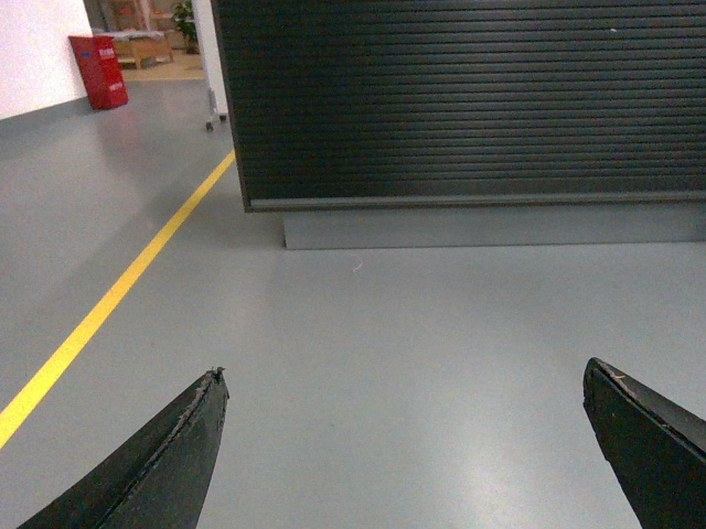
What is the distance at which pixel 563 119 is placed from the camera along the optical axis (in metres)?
1.136

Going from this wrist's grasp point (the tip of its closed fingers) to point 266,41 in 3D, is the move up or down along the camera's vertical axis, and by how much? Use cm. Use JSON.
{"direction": "up", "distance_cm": 57.1}

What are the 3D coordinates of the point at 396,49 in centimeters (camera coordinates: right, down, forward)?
(8.1, -53.4, 105.0)

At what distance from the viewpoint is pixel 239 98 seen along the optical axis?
1.106 m

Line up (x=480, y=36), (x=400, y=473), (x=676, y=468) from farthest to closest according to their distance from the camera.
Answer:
(x=480, y=36) > (x=400, y=473) > (x=676, y=468)

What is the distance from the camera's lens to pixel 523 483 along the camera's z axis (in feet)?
2.276

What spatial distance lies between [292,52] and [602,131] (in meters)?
0.814

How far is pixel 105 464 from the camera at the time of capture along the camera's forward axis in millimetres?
70

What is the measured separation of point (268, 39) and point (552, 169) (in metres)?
0.798

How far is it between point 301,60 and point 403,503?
970mm

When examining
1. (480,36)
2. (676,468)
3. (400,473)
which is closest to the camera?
(676,468)

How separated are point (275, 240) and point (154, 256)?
36.8 cm

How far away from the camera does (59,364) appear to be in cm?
95.1

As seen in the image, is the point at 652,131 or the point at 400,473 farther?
the point at 652,131

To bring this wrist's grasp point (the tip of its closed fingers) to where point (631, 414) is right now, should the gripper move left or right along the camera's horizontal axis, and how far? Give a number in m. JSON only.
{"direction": "right", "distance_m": 0.042}

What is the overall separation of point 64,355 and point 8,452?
251mm

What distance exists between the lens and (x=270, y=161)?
3.894ft

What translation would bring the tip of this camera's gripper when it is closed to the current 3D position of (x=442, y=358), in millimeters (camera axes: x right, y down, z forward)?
(162, 159, 845)

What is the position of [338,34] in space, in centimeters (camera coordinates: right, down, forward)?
(-5.7, -56.0, 103.5)

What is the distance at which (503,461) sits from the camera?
728 millimetres

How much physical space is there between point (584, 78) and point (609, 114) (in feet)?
0.393

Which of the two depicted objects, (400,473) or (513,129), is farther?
(513,129)

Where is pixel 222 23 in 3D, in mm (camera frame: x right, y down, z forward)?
(-322, -577, 1017)

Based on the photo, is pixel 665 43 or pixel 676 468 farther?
pixel 665 43

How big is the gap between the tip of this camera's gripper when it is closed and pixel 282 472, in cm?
70.2

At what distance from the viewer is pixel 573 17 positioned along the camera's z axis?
102.1cm

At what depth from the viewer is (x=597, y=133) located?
45.48 inches
